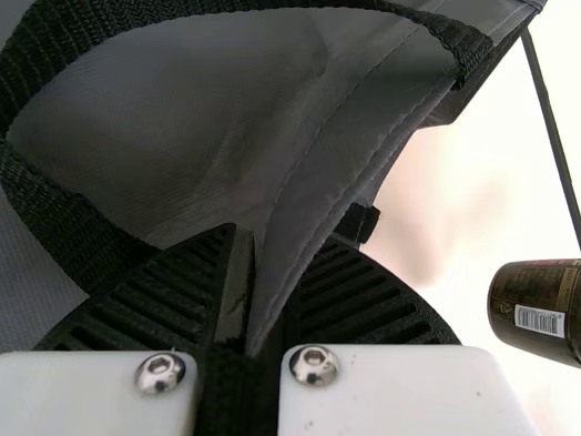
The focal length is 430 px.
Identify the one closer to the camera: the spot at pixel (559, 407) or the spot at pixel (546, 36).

The spot at pixel (559, 407).

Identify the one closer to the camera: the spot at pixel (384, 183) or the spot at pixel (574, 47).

The spot at pixel (384, 183).

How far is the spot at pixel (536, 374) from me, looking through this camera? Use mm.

409 millimeters.

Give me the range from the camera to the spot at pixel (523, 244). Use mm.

That's 430 millimeters.

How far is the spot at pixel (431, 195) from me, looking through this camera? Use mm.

Roughly 397 millimeters.

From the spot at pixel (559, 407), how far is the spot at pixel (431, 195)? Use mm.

They're about 236 millimeters apart.

